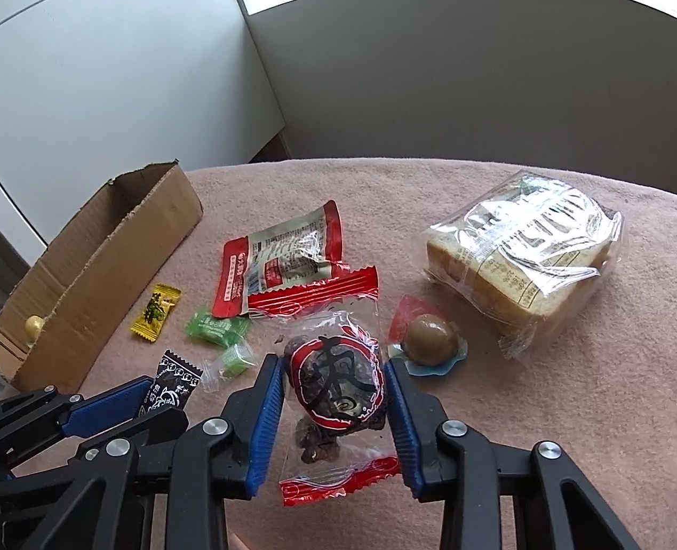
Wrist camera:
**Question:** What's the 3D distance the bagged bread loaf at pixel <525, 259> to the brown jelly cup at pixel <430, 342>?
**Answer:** Around 0.062 m

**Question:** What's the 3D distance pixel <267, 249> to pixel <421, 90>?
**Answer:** Around 0.559 m

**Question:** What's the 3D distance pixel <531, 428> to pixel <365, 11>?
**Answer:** Around 0.704 m

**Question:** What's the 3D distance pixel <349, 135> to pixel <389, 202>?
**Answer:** Around 0.574 m

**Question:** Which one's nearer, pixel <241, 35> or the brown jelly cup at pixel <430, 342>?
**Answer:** The brown jelly cup at pixel <430, 342>

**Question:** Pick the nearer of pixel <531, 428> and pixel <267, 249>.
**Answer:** Pixel <531, 428>

